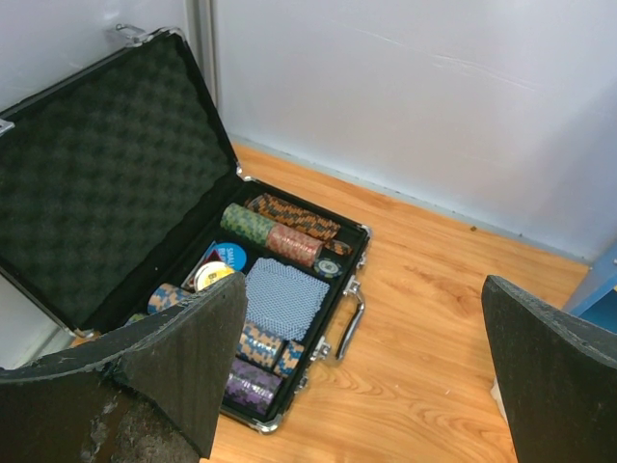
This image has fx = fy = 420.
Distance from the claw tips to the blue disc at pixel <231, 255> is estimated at 43.0 centimeters.
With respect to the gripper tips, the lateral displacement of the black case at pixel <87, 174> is 27.8 centimeters to the left.
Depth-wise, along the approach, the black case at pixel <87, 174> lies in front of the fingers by 22.3 centimeters.
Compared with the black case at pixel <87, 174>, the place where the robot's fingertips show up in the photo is lower.
